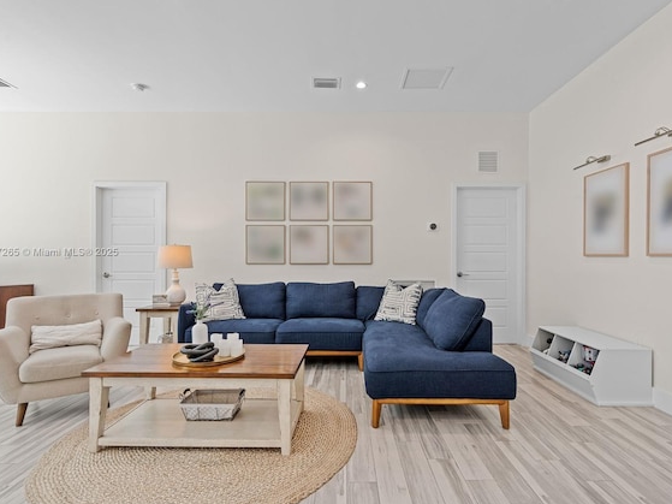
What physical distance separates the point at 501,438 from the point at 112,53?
443 cm

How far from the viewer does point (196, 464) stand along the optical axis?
2.04m

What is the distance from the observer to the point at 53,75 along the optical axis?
390 cm

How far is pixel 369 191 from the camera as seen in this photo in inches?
189

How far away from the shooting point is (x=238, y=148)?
4.86 metres

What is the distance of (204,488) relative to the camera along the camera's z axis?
72.0 inches

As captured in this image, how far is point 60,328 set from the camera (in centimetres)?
302

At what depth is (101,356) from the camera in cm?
286

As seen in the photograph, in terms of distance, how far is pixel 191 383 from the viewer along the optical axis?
2126mm

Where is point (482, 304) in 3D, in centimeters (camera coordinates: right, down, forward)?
(110, 39, 277)

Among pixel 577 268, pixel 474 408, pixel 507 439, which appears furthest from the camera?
pixel 577 268

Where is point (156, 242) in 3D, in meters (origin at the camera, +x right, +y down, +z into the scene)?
(-2.30, -0.12, 4.91)

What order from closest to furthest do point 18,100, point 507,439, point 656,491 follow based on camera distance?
point 656,491 < point 507,439 < point 18,100

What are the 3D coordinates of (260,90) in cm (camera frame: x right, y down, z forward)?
(-84, -179, 421)

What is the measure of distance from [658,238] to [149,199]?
5.38 meters

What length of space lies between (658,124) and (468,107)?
7.08 feet

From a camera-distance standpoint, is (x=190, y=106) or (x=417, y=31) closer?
(x=417, y=31)

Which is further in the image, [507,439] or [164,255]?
[164,255]

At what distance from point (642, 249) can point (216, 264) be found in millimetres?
4417

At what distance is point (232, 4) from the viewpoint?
2779 mm

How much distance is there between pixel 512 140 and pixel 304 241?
9.74 ft

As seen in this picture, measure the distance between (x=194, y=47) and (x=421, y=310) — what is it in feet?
10.6

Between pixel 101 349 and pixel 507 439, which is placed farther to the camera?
pixel 101 349
